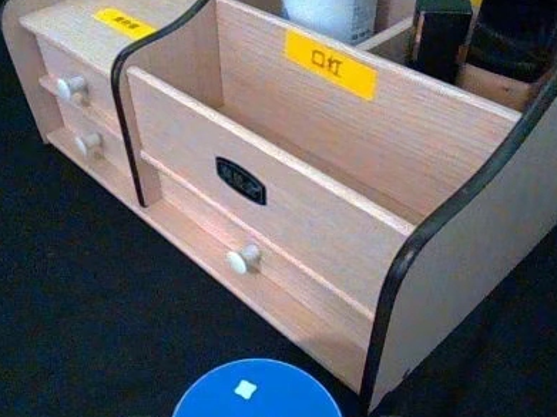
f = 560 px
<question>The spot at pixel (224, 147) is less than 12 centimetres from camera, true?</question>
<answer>no</answer>
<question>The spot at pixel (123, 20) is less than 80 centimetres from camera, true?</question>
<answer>yes</answer>
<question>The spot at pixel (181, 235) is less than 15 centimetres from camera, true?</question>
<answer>no</answer>
